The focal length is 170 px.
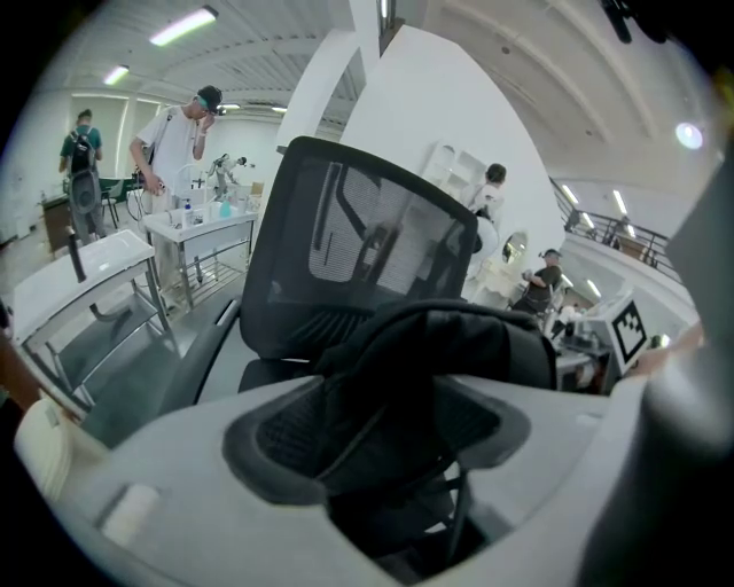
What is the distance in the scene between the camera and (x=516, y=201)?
1.975 metres

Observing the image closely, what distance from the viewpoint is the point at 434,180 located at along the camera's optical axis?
6.108 ft

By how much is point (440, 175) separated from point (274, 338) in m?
2.363

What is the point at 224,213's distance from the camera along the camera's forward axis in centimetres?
98.5

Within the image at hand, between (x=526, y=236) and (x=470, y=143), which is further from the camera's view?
(x=526, y=236)

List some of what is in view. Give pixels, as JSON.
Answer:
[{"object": "bag", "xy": [459, 357]}]

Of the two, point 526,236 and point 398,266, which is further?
point 526,236

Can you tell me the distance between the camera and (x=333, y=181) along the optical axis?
0.986ft

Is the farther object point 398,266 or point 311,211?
point 398,266

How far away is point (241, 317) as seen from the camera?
0.915ft

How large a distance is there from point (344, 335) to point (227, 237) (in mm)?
1198

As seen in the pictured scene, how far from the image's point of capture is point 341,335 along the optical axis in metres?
0.384

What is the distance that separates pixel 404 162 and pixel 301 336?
2343mm

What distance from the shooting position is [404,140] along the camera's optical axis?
1.746 m

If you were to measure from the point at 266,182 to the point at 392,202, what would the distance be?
5.264 ft

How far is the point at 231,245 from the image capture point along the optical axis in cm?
103.9

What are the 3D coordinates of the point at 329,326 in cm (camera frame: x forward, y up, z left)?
(36.8, -7.8, 9.8)

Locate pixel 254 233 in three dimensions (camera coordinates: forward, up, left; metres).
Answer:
(1.211, 0.471, 0.983)
